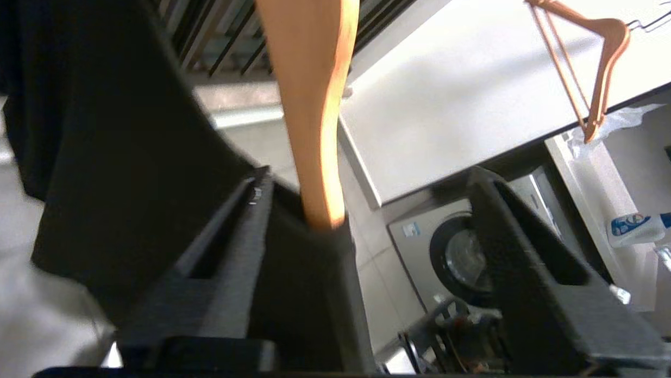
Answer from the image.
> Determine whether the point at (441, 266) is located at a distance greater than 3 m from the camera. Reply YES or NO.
NO.
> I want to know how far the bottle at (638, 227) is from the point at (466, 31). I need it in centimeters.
91.5 cm.
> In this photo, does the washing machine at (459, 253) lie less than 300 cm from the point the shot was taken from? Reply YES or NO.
YES.
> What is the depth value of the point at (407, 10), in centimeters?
135.1 cm.
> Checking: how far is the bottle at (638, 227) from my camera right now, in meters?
1.206 m.
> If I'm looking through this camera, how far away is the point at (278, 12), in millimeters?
151 mm.
